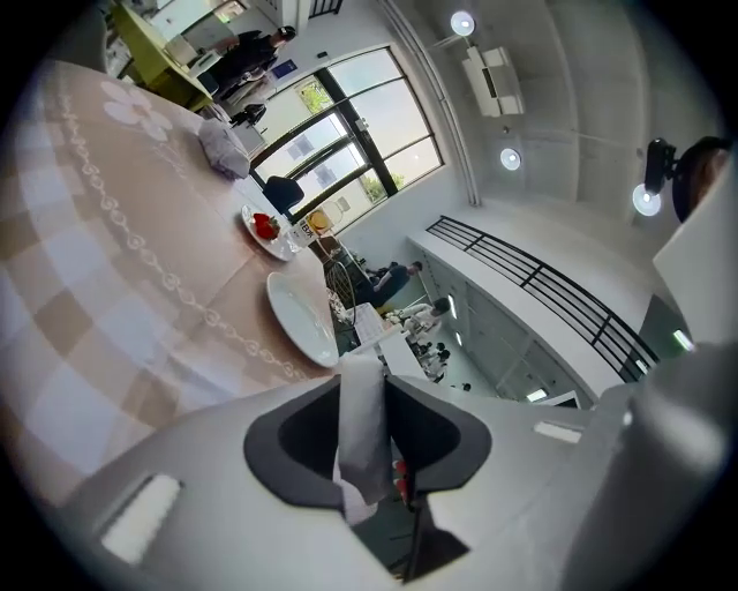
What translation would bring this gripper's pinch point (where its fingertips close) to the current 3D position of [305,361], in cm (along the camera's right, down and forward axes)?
(-9.5, 4.1, 11.2)

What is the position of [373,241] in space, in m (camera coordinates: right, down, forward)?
(0.114, -1.426, 4.706)

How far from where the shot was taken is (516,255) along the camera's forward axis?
304.8 cm

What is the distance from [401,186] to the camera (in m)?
4.271

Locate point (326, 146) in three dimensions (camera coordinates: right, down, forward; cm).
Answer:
(-95.4, -335.2, 321.1)

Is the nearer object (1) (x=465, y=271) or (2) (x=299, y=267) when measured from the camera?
(2) (x=299, y=267)

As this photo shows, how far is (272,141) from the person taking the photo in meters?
2.696

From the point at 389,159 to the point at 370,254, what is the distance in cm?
257.4

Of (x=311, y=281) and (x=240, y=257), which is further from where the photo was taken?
(x=311, y=281)

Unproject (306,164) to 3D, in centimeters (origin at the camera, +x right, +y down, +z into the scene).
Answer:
(-143.4, -294.9, 332.8)

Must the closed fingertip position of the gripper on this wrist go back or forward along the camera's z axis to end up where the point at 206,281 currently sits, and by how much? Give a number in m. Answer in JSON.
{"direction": "forward", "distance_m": 0.034}

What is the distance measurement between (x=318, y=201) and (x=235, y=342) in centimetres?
460.8

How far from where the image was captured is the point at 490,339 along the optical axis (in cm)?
381.8

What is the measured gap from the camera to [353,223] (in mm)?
4354

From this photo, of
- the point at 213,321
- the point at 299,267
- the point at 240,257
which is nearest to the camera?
the point at 213,321

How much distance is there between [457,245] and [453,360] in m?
3.588

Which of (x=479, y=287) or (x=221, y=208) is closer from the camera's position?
(x=221, y=208)

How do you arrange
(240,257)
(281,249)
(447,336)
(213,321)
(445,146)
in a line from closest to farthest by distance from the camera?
(213,321) < (240,257) < (281,249) < (445,146) < (447,336)

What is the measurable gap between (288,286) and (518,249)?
4426mm

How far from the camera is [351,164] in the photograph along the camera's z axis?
3678 mm

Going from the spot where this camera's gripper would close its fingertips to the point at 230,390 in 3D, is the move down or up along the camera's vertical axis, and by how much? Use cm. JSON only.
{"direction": "down", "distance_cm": 2.4}

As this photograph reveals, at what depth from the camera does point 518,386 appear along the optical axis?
3.329m

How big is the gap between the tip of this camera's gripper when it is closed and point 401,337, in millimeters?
583

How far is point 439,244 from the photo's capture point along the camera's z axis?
4.297 metres

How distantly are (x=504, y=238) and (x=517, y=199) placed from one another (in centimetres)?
152.3

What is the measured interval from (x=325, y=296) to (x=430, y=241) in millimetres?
4636

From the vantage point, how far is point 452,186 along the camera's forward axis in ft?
14.384
